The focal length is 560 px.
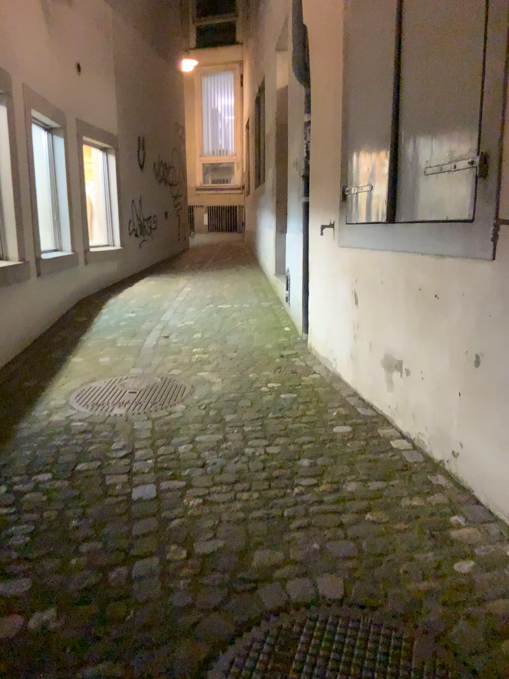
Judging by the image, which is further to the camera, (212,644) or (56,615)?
(56,615)

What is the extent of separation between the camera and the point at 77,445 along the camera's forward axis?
2.64 meters

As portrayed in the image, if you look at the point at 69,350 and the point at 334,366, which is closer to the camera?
the point at 334,366

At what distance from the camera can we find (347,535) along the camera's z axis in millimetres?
1936

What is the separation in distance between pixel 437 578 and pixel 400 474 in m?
0.62

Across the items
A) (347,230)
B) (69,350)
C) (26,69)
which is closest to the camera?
(347,230)

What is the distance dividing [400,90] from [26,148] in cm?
286

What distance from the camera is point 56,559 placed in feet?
6.08

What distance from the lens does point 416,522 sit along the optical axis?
78.8 inches

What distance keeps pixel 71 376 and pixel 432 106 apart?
101 inches

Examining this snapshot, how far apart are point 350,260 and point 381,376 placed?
0.74 meters

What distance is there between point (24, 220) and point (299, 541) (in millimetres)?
3267

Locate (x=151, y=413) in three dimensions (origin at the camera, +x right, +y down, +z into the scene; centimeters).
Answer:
(-55, 44, 300)

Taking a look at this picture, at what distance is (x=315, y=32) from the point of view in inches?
144

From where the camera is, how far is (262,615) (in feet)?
5.27

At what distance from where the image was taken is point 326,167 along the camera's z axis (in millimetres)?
3584

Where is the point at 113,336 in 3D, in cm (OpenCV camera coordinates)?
(-110, 4, 444)

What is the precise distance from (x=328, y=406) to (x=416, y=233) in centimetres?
108

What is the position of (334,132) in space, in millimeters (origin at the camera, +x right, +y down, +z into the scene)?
(484, -1196, 3371)

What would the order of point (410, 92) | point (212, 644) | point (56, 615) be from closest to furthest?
1. point (212, 644)
2. point (56, 615)
3. point (410, 92)

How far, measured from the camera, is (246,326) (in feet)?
15.4

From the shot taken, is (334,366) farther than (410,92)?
Yes

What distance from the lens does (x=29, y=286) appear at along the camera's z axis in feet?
13.8
